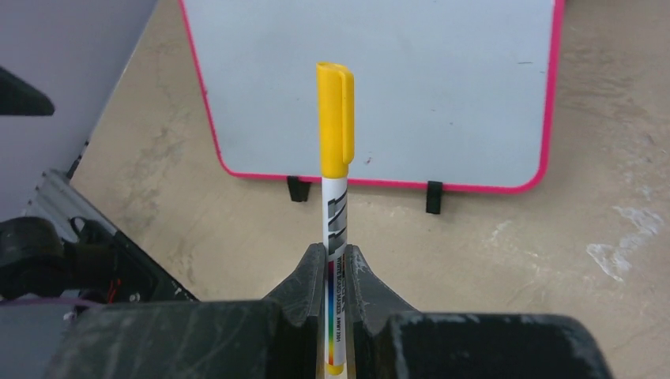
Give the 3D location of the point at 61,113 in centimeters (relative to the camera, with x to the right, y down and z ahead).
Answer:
(-51.5, -14.9, 62.3)

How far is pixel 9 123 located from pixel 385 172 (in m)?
0.66

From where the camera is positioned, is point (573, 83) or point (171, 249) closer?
point (573, 83)

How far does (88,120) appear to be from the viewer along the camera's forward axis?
25.98 inches

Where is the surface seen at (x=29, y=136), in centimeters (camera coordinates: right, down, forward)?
(-55.3, -10.3, 60.1)

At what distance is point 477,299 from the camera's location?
0.30 metres

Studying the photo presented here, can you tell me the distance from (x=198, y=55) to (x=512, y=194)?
13.89 inches

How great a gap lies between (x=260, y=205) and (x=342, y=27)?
22.6 cm

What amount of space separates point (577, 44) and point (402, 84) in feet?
0.56

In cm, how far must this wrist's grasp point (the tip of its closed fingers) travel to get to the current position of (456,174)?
18.0

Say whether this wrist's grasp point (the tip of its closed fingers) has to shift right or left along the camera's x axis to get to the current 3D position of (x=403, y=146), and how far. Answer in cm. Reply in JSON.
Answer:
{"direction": "right", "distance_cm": 5.7}

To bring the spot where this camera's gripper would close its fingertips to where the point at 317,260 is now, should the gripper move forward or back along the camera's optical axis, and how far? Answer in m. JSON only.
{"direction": "back", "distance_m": 0.030}

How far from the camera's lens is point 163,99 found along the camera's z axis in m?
0.55

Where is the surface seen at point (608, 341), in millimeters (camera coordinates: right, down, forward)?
(202, 111, 256)

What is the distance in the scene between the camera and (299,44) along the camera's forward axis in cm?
31.6

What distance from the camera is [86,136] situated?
2.193ft

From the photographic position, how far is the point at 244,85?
362mm

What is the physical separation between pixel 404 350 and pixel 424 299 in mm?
306

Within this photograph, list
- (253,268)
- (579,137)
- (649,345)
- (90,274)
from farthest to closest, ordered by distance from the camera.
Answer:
(90,274), (253,268), (579,137), (649,345)

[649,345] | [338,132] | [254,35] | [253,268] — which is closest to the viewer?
[338,132]

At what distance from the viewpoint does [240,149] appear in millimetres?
398

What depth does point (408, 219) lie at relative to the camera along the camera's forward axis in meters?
0.34

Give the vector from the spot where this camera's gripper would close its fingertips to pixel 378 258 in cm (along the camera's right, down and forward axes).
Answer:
(3.9, 3.8, 19.6)

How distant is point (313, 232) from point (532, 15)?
0.904ft

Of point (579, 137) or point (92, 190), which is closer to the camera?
point (579, 137)

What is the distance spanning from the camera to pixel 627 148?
0.906ft

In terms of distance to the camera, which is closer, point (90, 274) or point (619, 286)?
point (619, 286)
